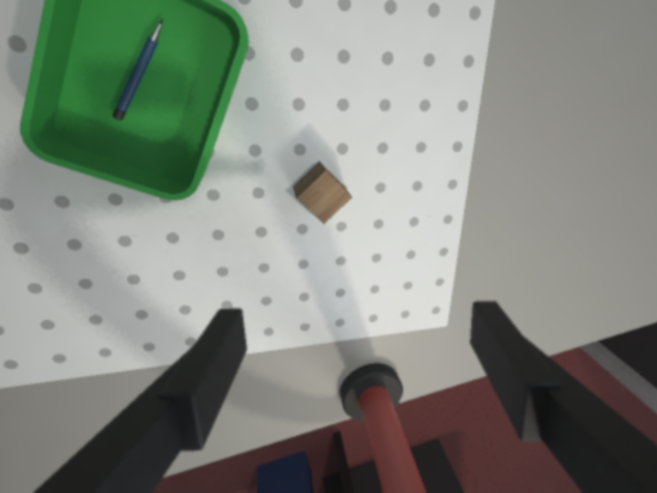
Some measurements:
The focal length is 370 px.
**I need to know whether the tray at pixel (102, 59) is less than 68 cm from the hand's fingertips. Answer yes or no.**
Yes.

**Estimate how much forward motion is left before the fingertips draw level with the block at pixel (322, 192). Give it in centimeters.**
26.6 cm forward.

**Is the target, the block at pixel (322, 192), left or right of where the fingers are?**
The answer is left.

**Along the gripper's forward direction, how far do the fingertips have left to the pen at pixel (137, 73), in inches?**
Still 9.8 in.

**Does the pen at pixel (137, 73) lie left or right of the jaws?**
It's left for the pen at pixel (137, 73).

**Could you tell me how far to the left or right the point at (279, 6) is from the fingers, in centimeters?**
6.6 cm left.

